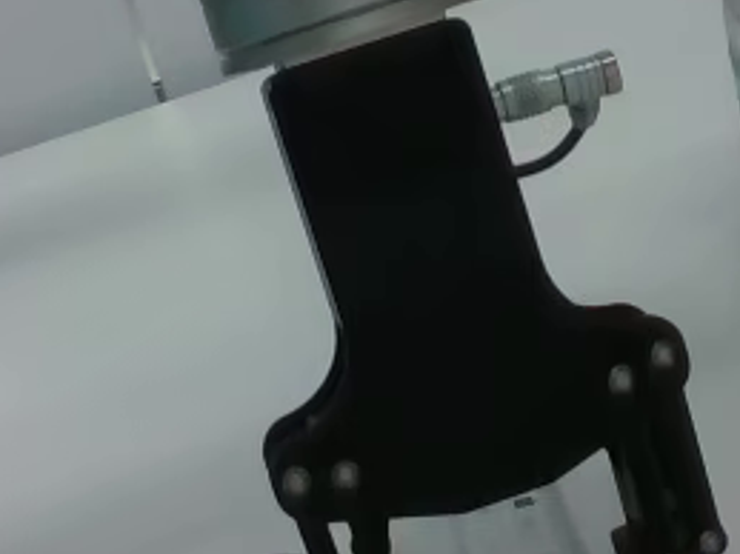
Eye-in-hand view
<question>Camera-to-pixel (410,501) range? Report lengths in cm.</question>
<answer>34.0 cm</answer>
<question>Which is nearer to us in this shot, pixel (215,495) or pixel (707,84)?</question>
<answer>pixel (215,495)</answer>
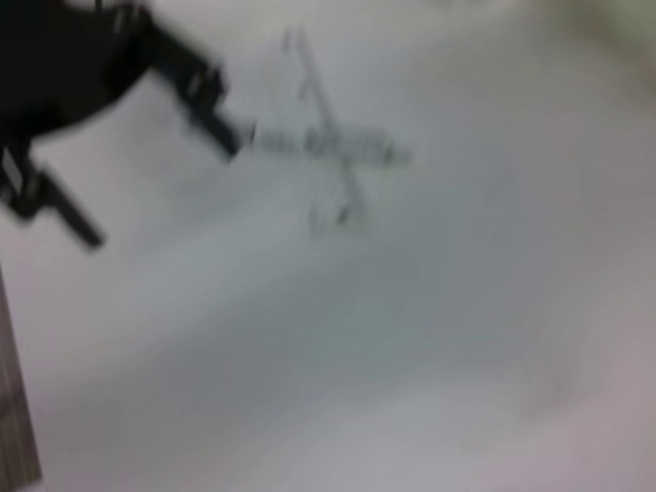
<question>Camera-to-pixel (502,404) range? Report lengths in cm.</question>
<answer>28.0 cm</answer>
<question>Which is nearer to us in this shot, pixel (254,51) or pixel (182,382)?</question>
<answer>pixel (182,382)</answer>
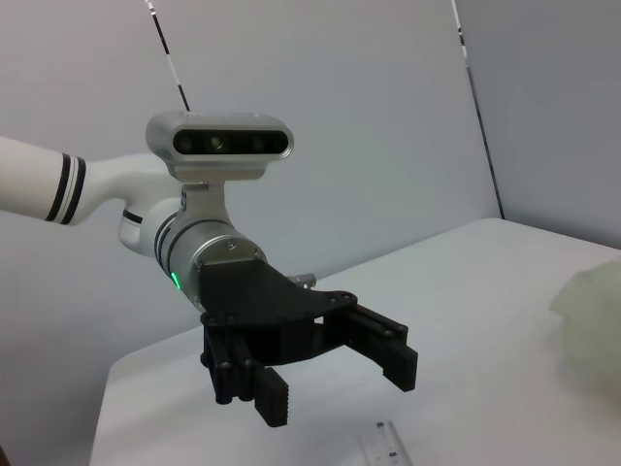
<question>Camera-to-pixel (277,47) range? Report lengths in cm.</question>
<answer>80.7 cm</answer>
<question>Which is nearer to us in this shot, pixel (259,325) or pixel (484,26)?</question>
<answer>pixel (259,325)</answer>
